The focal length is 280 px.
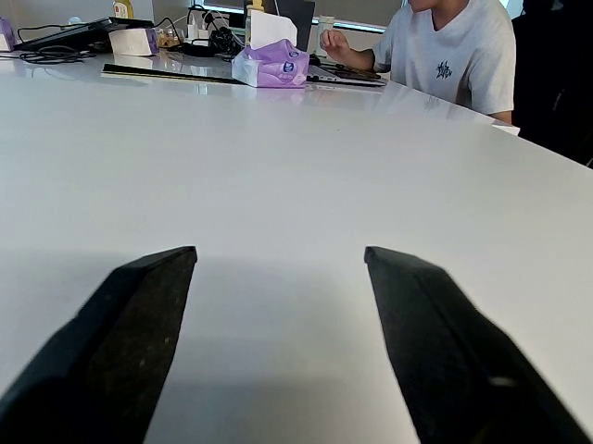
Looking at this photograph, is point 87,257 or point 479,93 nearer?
point 87,257

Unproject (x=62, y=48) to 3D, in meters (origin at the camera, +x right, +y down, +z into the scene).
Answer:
(-0.506, -0.420, 0.611)

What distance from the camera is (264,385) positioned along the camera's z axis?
9.6 centimetres

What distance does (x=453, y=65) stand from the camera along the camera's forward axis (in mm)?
813

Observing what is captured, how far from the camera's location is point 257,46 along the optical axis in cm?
49.6

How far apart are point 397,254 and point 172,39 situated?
1.170 m

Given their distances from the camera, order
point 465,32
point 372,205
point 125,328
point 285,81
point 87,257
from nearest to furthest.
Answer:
point 125,328, point 87,257, point 372,205, point 285,81, point 465,32

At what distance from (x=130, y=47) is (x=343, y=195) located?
29.71 inches

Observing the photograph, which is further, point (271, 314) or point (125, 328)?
point (271, 314)

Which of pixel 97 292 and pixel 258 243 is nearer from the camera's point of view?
pixel 97 292

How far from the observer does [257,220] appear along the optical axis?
0.574 ft

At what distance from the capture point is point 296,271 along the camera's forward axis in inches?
5.60

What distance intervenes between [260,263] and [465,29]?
1001 mm

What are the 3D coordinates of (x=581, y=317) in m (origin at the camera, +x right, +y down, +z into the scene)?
(0.148, 0.041, 0.141)

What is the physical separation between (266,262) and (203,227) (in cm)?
4.6

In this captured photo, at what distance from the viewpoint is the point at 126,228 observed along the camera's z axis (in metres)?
0.155

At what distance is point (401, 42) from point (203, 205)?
103.8 cm

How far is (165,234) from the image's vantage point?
6.08 inches

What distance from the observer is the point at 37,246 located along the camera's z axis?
0.444ft

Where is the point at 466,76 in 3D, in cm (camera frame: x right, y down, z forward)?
(50.2, -46.4, 80.7)

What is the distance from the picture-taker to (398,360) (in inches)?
3.07

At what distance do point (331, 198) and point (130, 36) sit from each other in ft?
2.472

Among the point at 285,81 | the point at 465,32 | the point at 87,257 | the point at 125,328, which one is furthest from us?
the point at 465,32
